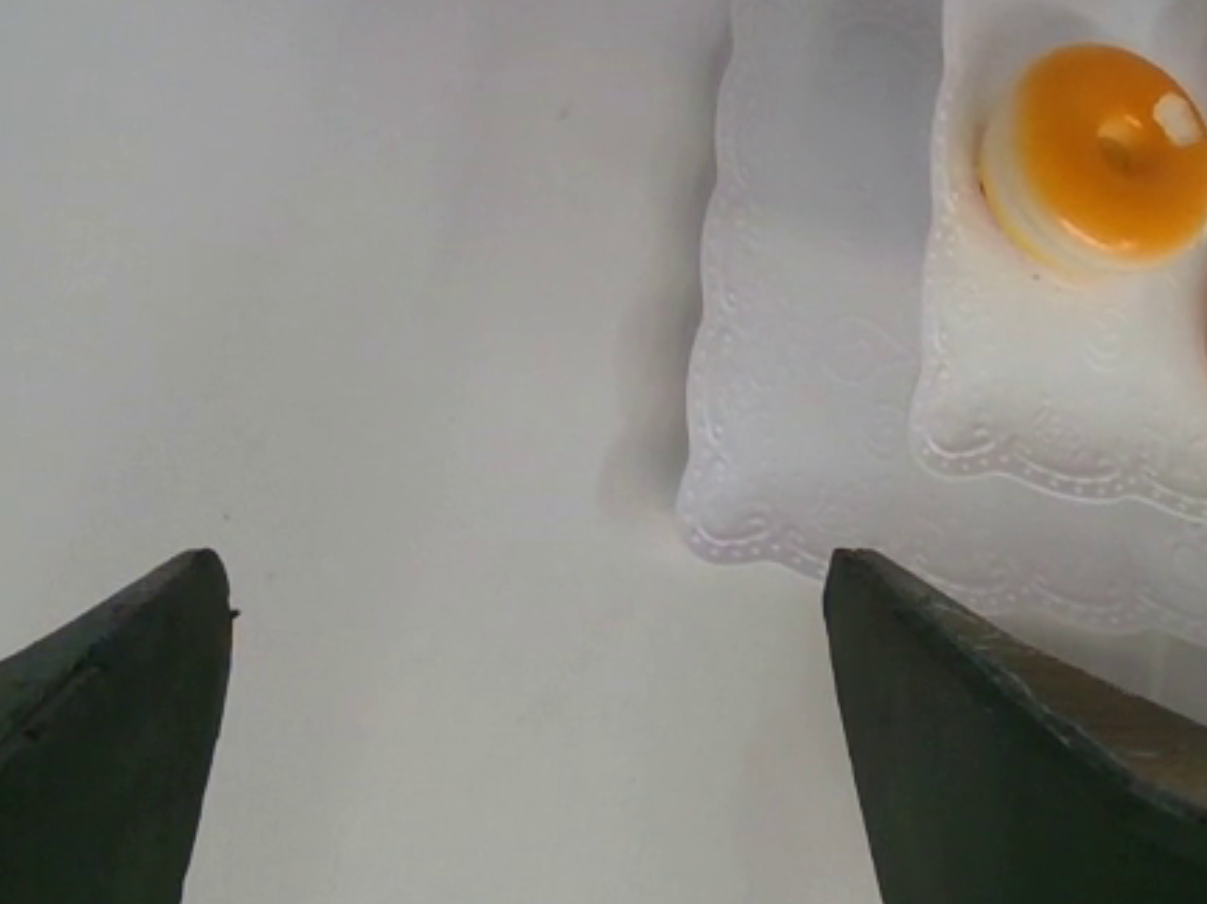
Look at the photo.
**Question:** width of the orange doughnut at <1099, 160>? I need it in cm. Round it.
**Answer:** 7 centimetres.

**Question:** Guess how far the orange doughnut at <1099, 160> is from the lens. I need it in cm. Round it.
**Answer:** 33 centimetres.

